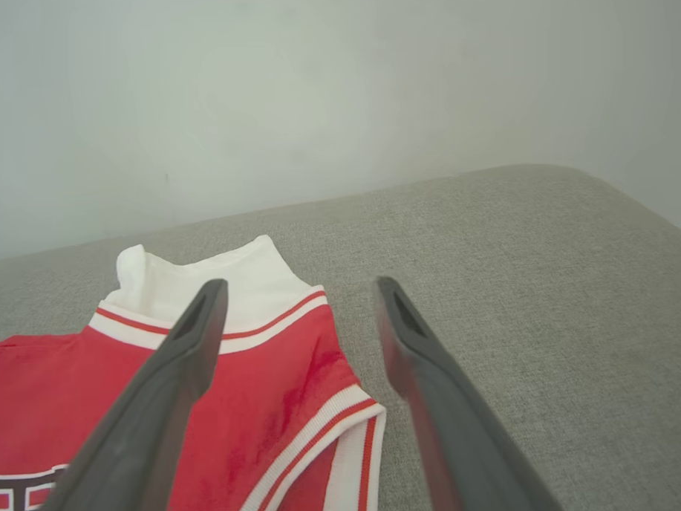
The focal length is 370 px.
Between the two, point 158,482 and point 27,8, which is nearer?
point 158,482

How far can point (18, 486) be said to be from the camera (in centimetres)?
15.1

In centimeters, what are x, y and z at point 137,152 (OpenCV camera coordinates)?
(-26.6, -13.5, 46.5)

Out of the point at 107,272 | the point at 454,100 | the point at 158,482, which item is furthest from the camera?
the point at 454,100

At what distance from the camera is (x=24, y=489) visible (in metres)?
0.150

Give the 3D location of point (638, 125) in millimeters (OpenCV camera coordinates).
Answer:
(410, -179, 530)

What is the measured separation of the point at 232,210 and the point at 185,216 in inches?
2.76

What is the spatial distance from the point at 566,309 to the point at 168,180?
47.5cm

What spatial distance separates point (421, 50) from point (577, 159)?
28.2 centimetres

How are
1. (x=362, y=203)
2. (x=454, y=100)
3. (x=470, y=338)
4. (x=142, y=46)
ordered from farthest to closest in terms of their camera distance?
(x=454, y=100) → (x=142, y=46) → (x=362, y=203) → (x=470, y=338)

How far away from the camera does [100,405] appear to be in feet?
0.592

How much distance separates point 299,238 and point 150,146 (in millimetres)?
292

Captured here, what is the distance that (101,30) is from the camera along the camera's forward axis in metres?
0.390

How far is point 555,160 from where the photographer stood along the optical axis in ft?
1.787

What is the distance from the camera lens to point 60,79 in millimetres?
408

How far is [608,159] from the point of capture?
55.4 centimetres

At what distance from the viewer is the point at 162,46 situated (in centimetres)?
40.8

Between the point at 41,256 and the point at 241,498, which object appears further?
the point at 41,256

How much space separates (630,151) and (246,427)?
642 millimetres

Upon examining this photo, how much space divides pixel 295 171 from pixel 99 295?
12.03 inches

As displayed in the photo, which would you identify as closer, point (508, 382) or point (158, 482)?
point (158, 482)

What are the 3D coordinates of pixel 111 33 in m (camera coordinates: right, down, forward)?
(-0.254, -0.246, 0.393)

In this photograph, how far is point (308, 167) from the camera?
1.656ft
